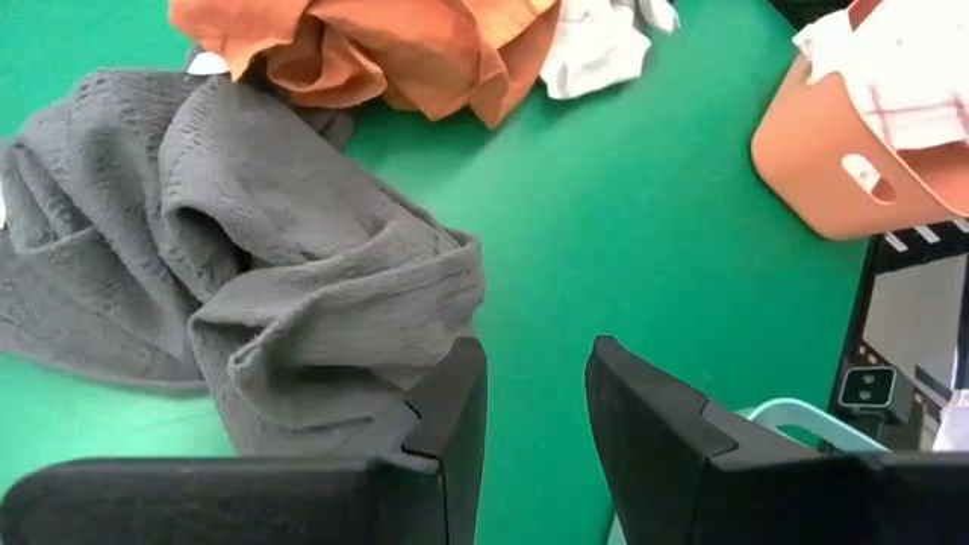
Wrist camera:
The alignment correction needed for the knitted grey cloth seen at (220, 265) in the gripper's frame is 154 millimetres left and 28 millimetres down.
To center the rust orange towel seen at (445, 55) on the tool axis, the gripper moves 38 millimetres left and 82 millimetres up.
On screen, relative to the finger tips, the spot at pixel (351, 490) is lower.
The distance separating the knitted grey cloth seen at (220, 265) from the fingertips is 217 millimetres.
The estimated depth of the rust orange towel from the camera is 310 millimetres.
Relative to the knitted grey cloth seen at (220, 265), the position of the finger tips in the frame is lower.
